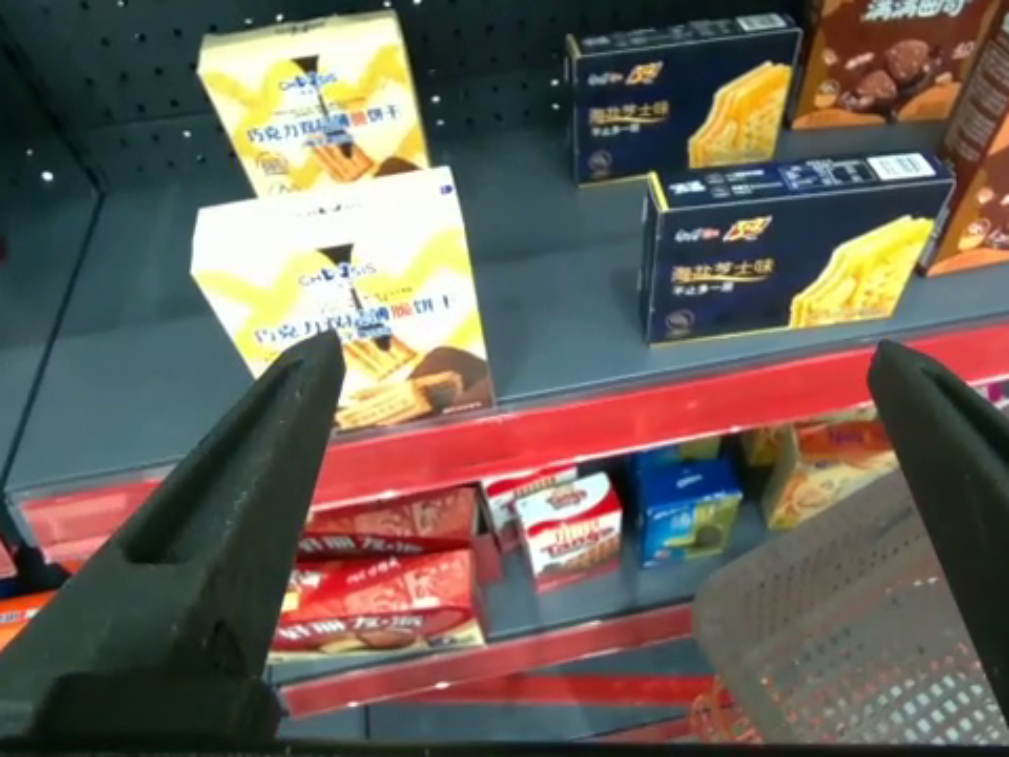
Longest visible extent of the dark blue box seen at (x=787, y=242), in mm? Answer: 163 millimeters.
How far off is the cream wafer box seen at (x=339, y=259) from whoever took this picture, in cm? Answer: 29.1 centimeters.
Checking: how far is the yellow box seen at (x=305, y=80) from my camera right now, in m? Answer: 0.397 meters.
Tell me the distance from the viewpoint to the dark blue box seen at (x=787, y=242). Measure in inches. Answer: 14.7 inches.
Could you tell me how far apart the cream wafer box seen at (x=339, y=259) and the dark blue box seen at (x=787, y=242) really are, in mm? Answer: 233 millimeters.
